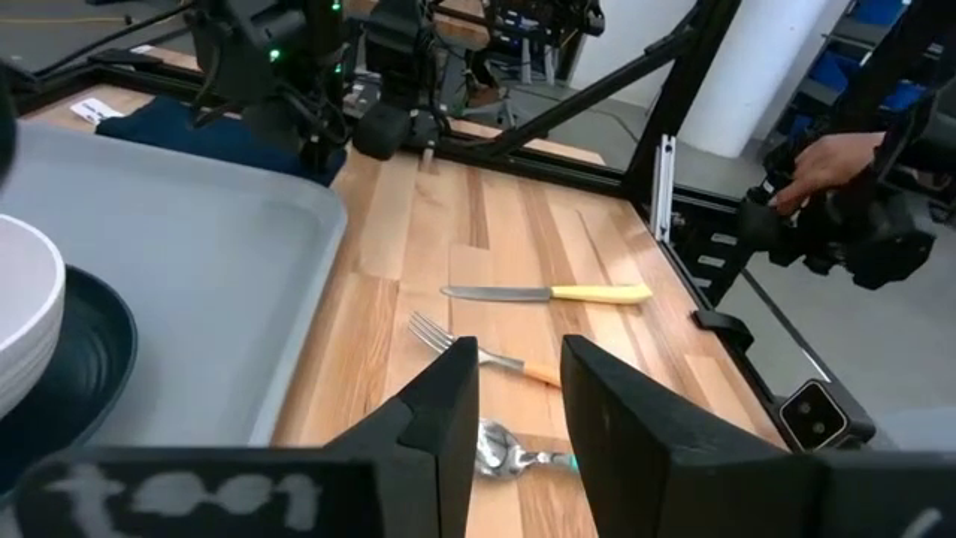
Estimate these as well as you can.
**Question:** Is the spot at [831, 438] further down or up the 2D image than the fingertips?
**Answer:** Down.

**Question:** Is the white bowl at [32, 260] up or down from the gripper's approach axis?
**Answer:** Down.

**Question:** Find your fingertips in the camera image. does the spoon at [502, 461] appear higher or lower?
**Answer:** Lower.

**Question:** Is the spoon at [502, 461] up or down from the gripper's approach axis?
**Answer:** Down.

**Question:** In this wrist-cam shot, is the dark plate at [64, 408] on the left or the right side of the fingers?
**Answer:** Left.

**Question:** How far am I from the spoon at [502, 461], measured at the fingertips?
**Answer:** 20.8 centimetres.

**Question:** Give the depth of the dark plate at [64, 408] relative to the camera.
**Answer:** 24.5 centimetres.

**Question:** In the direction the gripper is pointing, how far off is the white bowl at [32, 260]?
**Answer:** 13.3 centimetres.

